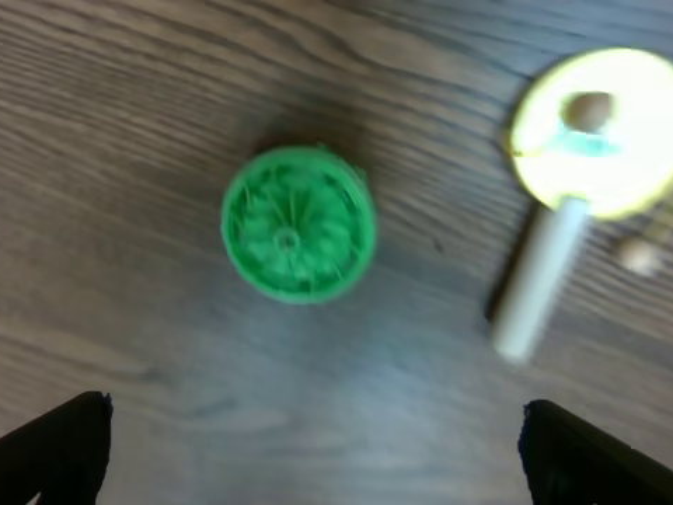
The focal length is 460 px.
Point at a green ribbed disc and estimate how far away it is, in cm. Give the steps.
Position in the image: (296, 226)
Endpoints: (298, 146), (298, 303)
Size in pixels = 303 − 146 = 157 px
Physical size ≈ 5.2 cm
Depth = focal length × physical size ÷ size in pixels = 460 × 5.2 ÷ 157 = 15.2 cm
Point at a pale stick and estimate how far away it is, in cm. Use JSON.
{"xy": [541, 282], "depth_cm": 14.9}
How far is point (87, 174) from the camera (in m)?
0.177
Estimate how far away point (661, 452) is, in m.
0.182
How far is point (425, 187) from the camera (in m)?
0.159
